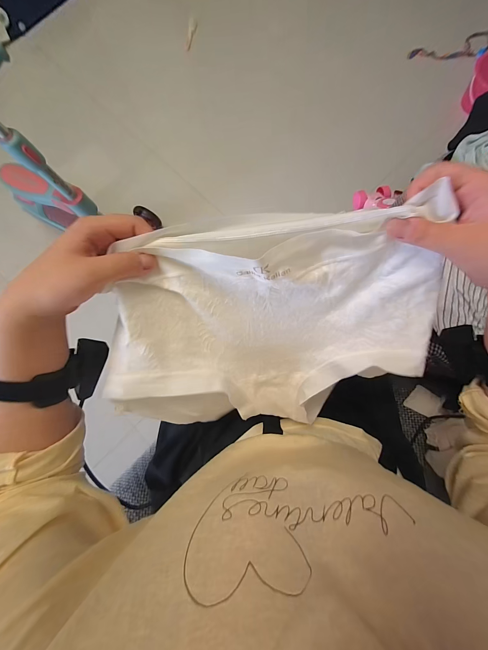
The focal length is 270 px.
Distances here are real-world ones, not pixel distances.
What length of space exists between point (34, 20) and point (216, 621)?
2.113 meters

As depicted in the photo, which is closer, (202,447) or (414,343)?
(414,343)

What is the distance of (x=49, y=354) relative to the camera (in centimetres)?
27.0

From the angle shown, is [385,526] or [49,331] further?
[49,331]

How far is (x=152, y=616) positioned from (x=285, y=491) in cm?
13.4

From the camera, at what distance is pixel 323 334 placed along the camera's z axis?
0.976 ft

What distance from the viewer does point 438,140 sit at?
1.108 m

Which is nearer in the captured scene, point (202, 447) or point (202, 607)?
point (202, 607)

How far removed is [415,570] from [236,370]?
0.220 metres

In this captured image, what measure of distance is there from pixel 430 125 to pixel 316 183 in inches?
42.27

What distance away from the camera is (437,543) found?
0.188m

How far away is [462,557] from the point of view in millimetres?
177

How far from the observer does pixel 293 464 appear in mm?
291

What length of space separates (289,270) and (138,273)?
0.136 meters

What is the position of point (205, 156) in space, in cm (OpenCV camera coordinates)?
(-30.3, -134.9, 220.3)

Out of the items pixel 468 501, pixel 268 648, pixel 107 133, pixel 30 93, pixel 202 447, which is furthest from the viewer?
pixel 107 133

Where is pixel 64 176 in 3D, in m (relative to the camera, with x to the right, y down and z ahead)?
(-1.106, -0.911, 1.724)

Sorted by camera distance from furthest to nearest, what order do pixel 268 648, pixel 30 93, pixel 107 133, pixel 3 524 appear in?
pixel 107 133 > pixel 30 93 > pixel 3 524 > pixel 268 648

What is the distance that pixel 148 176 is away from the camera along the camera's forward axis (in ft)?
7.052

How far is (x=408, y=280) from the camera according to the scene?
245 mm

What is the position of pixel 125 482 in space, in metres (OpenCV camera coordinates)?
(-0.237, 0.317, 0.538)

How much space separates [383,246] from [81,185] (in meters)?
2.159

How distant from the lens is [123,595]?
17.8cm
